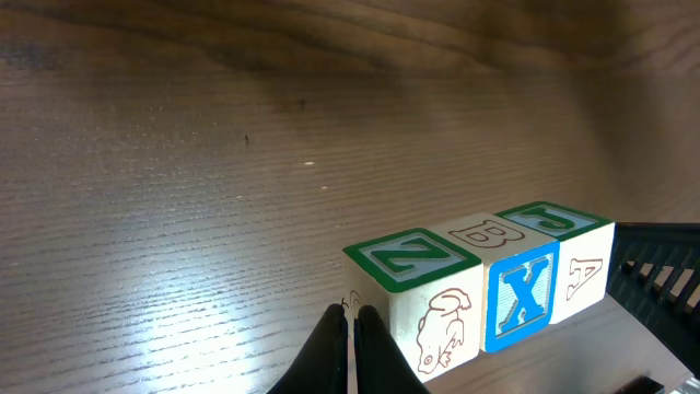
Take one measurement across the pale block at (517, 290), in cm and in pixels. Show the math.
Physical size: about 4.1 cm
Edges: (484, 213), (535, 332)
Size in pixels = sqrt((535 - 484)^2 + (332 - 213)^2) = 129 px
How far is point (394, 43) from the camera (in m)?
0.222
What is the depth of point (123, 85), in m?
0.163
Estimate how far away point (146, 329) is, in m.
0.185
